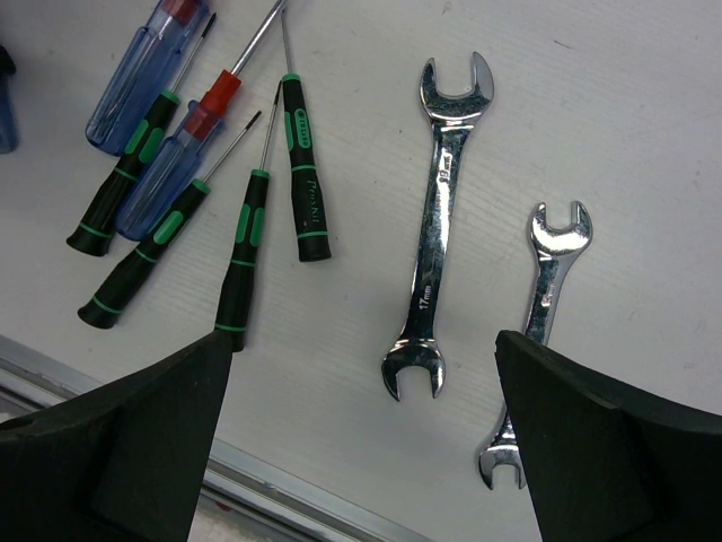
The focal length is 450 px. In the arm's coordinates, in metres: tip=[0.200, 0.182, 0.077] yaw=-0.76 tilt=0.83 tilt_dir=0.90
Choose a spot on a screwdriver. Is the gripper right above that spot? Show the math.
Screwdriver: at (104, 309)
Where the gripper would land: (377, 314)
Offset right in the picture ≈ -0.146 m
Offset up in the picture ≈ 0.003 m
Picture right, in the arm's axes = (cos(yaw), sin(yaw)) = (cos(-0.76), sin(-0.76)) = (0.725, -0.689)
Picture up, in the arm's axes = (-sin(yaw), cos(yaw)) = (0.689, 0.725)
Move = offset right × picture right + offset up × picture up = -0.146 × (0.725, -0.689) + 0.003 × (0.689, 0.725) = (-0.104, 0.103) m
Goal = tip + move = (0.200, 0.182) + (-0.104, 0.103) = (0.096, 0.285) m
Distance to move = √((-0.104)² + 0.103²) = 0.146 m
Lined up (within 0.02 m)? 0.146 ≥ 0.02, so no
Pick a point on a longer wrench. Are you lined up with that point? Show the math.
Longer wrench: at (455, 115)
Where the gripper would land: (377, 314)
Offset right in the picture ≈ 0.042 m
Offset up in the picture ≈ 0.103 m
Picture right, in the arm's axes = (cos(yaw), sin(yaw)) = (cos(-0.76), sin(-0.76)) = (0.725, -0.689)
Picture up, in the arm's axes = (-sin(yaw), cos(yaw)) = (0.689, 0.725)
Move = offset right × picture right + offset up × picture up = 0.042 × (0.725, -0.689) + 0.103 × (0.689, 0.725) = (0.101, 0.046) m
Goal = tip + move = (0.200, 0.182) + (0.101, 0.046) = (0.301, 0.228) m
Distance to move = √(0.101² + 0.046²) = 0.111 m
Lined up (within 0.02 m)? 0.111 ≥ 0.02, so no
